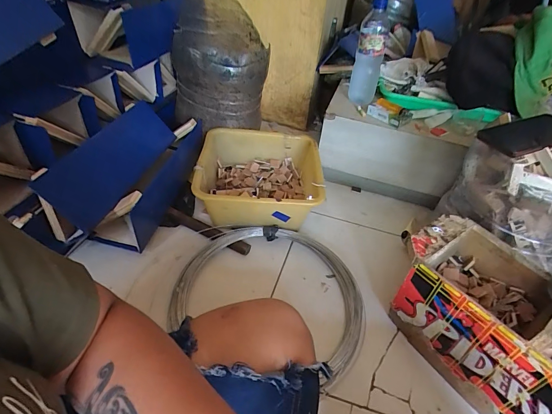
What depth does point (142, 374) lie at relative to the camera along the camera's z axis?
252 mm

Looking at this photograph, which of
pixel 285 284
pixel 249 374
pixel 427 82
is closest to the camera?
pixel 249 374

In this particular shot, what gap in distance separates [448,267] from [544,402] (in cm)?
22.7

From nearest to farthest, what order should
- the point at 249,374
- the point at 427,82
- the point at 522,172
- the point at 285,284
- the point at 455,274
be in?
the point at 249,374 → the point at 522,172 → the point at 455,274 → the point at 285,284 → the point at 427,82

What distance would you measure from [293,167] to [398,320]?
434 mm

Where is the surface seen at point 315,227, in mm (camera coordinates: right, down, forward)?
(95, 49, 781)

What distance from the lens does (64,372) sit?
0.841ft

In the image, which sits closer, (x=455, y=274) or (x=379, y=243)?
(x=455, y=274)

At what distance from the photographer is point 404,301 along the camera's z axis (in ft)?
1.783

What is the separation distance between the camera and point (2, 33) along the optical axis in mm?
510

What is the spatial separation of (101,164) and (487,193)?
29.42 inches

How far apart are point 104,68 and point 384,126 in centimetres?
63.3

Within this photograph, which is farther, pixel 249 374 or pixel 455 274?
pixel 455 274

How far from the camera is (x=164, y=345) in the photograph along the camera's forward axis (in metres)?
0.280

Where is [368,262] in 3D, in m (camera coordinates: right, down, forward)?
(0.210, 0.124, 0.731)

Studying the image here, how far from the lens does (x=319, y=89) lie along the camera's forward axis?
40.95 inches

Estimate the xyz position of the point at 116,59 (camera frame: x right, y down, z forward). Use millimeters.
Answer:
(-359, -334, 753)

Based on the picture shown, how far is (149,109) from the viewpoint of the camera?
785 mm

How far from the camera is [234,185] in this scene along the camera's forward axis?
0.776m

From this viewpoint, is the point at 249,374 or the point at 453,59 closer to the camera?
the point at 249,374

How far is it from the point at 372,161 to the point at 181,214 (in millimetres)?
472

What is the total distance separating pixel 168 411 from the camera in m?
0.229
